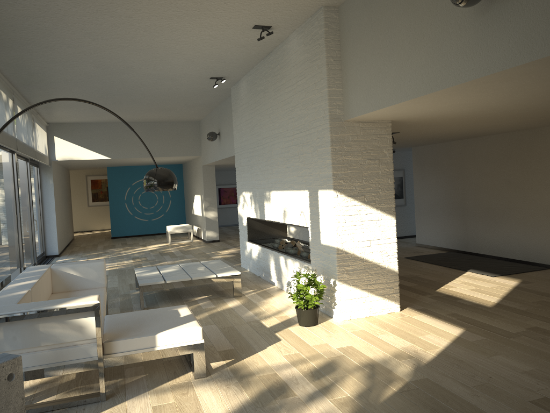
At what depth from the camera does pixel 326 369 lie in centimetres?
348

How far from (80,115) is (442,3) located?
8636 mm

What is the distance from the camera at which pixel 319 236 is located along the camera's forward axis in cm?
496

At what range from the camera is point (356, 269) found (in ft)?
15.5

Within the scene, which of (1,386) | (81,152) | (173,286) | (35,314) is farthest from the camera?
(81,152)

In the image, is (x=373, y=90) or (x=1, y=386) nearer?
(x=1, y=386)

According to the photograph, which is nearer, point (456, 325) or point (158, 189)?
point (158, 189)

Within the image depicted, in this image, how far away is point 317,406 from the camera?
2914 millimetres

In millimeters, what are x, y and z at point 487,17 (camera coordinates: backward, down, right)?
(-2836, -1088, 1268)

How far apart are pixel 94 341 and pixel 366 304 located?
103 inches

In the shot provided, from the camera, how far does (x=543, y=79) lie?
122 inches

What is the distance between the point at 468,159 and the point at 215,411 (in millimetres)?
6479

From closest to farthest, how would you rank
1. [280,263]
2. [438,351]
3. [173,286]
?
[438,351], [173,286], [280,263]

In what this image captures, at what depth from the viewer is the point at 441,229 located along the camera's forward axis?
8.70 m

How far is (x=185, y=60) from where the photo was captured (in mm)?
6212

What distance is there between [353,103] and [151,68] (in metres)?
3.29

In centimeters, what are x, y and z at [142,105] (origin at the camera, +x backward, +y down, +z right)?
(-927, -184, -259)

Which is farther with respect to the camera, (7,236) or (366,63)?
(7,236)

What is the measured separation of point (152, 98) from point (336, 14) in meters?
4.91

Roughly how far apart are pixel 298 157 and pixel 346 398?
9.64ft

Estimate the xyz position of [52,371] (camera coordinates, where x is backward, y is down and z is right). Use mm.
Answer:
(-3128, 1125, -1462)

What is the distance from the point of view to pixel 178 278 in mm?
5737

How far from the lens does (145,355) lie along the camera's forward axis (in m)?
3.32
